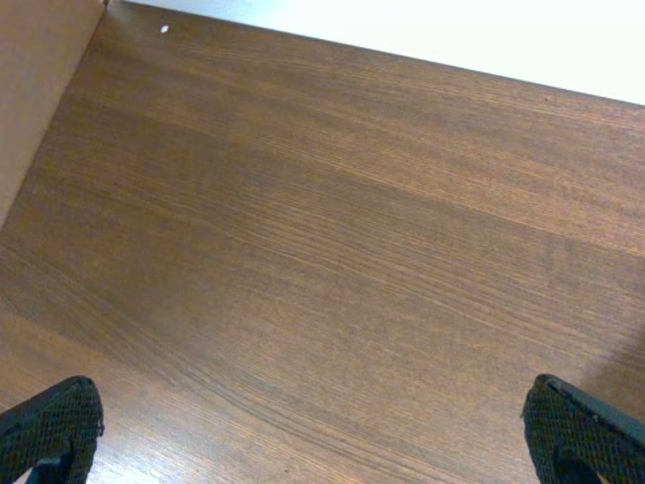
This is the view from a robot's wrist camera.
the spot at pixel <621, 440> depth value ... 6.7 centimetres
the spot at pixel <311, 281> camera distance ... 45.3 centimetres
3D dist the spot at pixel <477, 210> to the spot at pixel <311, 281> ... 18.2 centimetres
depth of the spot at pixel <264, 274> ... 46.5 centimetres
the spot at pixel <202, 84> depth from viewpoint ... 53.2 centimetres
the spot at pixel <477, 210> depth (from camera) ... 43.6 centimetres
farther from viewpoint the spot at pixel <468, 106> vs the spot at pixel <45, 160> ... the spot at pixel <45, 160>
